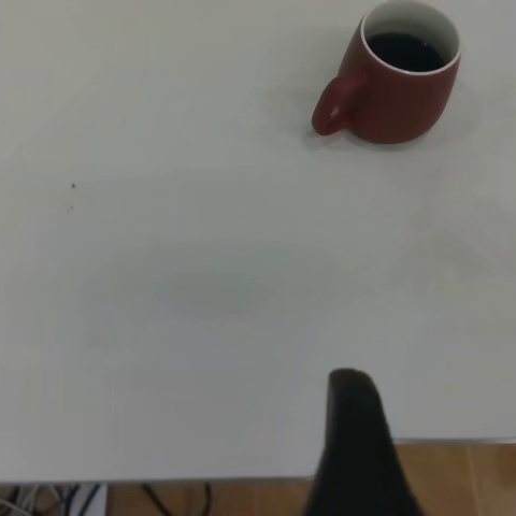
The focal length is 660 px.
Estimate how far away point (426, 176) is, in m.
0.56
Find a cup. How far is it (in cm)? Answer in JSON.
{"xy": [392, 81], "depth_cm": 49.2}
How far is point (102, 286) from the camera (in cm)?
50.2
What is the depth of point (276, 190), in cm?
54.5
